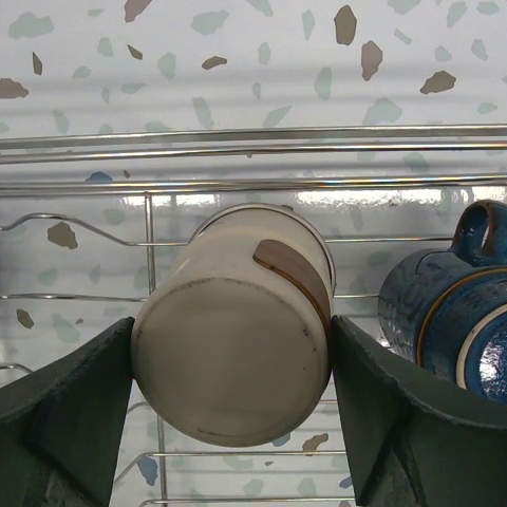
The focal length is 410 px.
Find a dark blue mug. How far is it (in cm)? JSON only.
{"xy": [506, 326], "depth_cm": 13.5}
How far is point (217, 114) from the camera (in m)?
0.23
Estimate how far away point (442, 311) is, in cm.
15.0
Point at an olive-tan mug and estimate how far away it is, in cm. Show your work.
Location: (230, 338)
Opposite edges: (169, 274), (327, 385)
Span in pixels = sqrt((327 - 169)^2 + (385 - 274)^2) = 193 px
Actual span ≈ 5.9 cm
Depth = focal length * actual span / span in pixels = 410 * 5.9 / 193 = 12.5 cm
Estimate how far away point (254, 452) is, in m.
0.26
